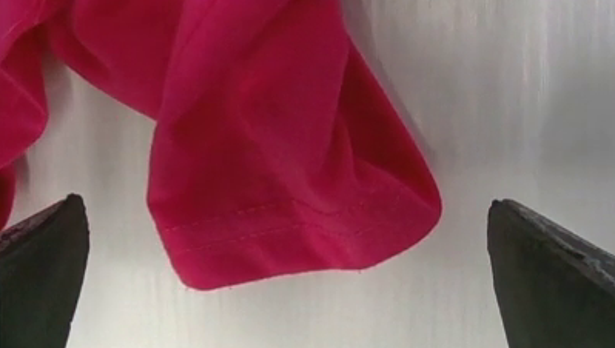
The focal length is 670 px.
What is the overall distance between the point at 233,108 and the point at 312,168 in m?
0.03

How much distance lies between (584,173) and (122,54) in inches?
4.74

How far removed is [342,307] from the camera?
0.19 meters

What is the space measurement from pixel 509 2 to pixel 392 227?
60mm

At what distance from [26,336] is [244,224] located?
73 mm

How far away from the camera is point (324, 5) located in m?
0.15

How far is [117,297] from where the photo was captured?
0.22 meters

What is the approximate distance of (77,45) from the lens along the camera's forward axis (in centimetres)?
18.3

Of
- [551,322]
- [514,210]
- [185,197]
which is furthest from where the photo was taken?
[185,197]

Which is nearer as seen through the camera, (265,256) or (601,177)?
(601,177)

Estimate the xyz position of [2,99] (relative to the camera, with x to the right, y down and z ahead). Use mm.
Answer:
(-88, -22, 190)

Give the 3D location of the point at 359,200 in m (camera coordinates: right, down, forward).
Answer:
(0.013, 0.006, 0.163)

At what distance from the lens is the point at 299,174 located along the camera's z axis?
0.17 meters

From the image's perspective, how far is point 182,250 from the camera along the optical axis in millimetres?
185

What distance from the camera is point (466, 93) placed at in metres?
0.16

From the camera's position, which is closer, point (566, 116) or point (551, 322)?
point (551, 322)

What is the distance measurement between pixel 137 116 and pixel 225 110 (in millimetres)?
41

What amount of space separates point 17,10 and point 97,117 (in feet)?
0.14

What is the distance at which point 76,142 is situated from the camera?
20.5cm

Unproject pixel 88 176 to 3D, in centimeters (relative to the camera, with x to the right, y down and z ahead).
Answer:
(-6.8, 0.0, 20.7)

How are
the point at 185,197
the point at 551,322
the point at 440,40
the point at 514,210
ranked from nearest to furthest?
the point at 551,322
the point at 514,210
the point at 440,40
the point at 185,197

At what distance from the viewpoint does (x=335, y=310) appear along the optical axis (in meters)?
0.19
